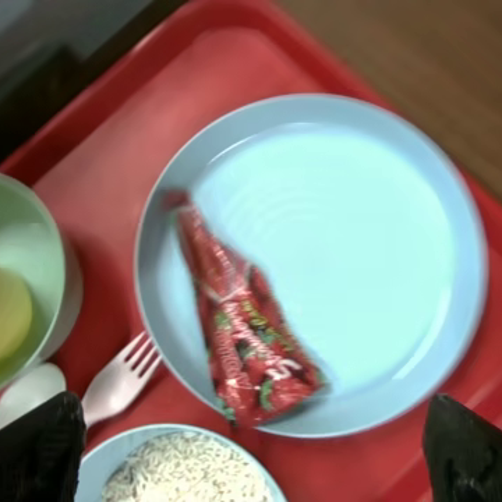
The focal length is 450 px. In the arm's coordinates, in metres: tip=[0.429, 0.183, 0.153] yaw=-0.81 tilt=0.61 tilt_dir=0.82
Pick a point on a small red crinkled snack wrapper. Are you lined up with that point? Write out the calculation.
Small red crinkled snack wrapper: pixel (265, 377)
Spot straight below the gripper: (266, 367)
Error right in the image ~ -0.001 m
Error up in the image ~ -0.005 m
Image right, in the arm's axes = (cos(yaw), sin(yaw)) = (cos(-0.81), sin(-0.81)) = (0.689, -0.724)
Image up, in the arm's axes = (-sin(yaw), cos(yaw)) = (0.724, 0.689)
Move = error right * image right + error up * image up = -0.001 * (0.689, -0.724) + (-0.005) * (0.724, 0.689) = (-0.004, -0.003) m
New position = tip + move = (0.429, 0.183) + (-0.004, -0.003) = (0.425, 0.180) m
Distance to move = sqrt((-0.004)**2 + (-0.003)**2) = 0.005 m
Lined up (within 0.02 m)? 0.005 < 0.02, so yes
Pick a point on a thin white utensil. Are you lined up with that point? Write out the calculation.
Thin white utensil: pixel (120, 381)
Spot straight below the gripper: (266, 367)
Error right in the image ~ -0.082 m
Error up in the image ~ -0.011 m
Image right, in the arm's axes = (cos(yaw), sin(yaw)) = (cos(-0.81), sin(-0.81)) = (0.689, -0.724)
Image up, in the arm's axes = (-sin(yaw), cos(yaw)) = (0.724, 0.689)
Move = error right * image right + error up * image up = -0.082 * (0.689, -0.724) + (-0.011) * (0.724, 0.689) = (-0.064, 0.052) m
New position = tip + move = (0.429, 0.183) + (-0.064, 0.052) = (0.365, 0.235) m
Distance to move = sqrt((-0.064)**2 + 0.052**2) = 0.082 m
Lined up (within 0.02 m)? 0.082 >= 0.02, so no
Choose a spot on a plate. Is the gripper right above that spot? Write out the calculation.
Plate: pixel (328, 188)
Spot straight below the gripper: (266, 367)
Error right in the image ~ 0.036 m
Error up in the image ~ 0.100 m
Image right, in the arm's axes = (cos(yaw), sin(yaw)) = (cos(-0.81), sin(-0.81)) = (0.689, -0.724)
Image up, in the arm's axes = (-sin(yaw), cos(yaw)) = (0.724, 0.689)
Move = error right * image right + error up * image up = 0.036 * (0.689, -0.724) + 0.100 * (0.724, 0.689) = (0.097, 0.043) m
New position = tip + move = (0.429, 0.183) + (0.097, 0.043) = (0.526, 0.226) m
Distance to move = sqrt(0.097**2 + 0.043**2) = 0.106 m
Lined up (within 0.02 m)? 0.106 >= 0.02, so no
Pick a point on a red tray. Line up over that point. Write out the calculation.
Red tray: pixel (227, 56)
Spot straight below the gripper: (266, 367)
Error right in the image ~ -0.024 m
Error up in the image ~ 0.190 m
Image right, in the arm's axes = (cos(yaw), sin(yaw)) = (cos(-0.81), sin(-0.81)) = (0.689, -0.724)
Image up, in the arm's axes = (-sin(yaw), cos(yaw)) = (0.724, 0.689)
Move = error right * image right + error up * image up = -0.024 * (0.689, -0.724) + 0.190 * (0.724, 0.689) = (0.121, 0.148) m
New position = tip + move = (0.429, 0.183) + (0.121, 0.148) = (0.550, 0.331) m
Distance to move = sqrt(0.121**2 + 0.148**2) = 0.191 m
Lined up before moving (within 0.02 m)? 0.191 >= 0.02, so no
